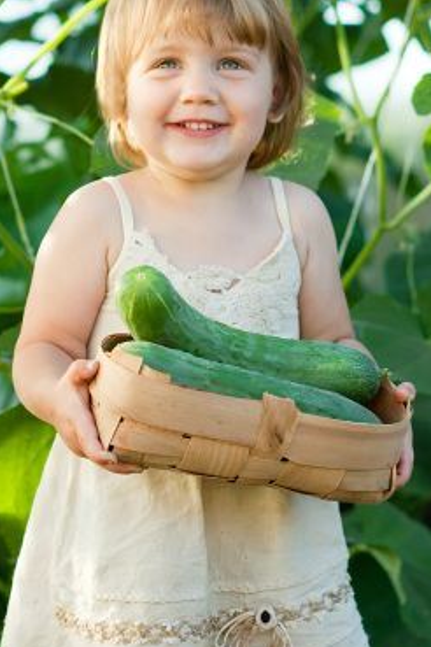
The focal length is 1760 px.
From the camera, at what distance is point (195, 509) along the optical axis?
1550 millimetres

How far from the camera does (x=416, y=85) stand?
1.90 metres

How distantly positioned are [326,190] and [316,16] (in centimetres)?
28

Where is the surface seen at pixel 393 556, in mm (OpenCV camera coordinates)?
(206, 269, 2032)

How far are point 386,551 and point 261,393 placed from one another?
0.68 m

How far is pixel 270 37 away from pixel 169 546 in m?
0.46

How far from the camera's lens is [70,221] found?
1.59 m

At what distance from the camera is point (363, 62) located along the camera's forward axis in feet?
8.47

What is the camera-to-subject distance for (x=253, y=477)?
144cm

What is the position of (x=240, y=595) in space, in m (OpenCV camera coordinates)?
(0.02, 0.24, 1.58)

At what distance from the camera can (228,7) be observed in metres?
1.56

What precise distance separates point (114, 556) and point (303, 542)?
18 cm

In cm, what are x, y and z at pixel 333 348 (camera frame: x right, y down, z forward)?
(10, 2, 152)

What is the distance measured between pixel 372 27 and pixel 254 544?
1.13 meters

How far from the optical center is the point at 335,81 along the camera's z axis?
3.60m

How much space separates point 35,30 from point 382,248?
3.76ft

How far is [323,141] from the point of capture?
190 centimetres

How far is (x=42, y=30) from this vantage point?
2.63 metres
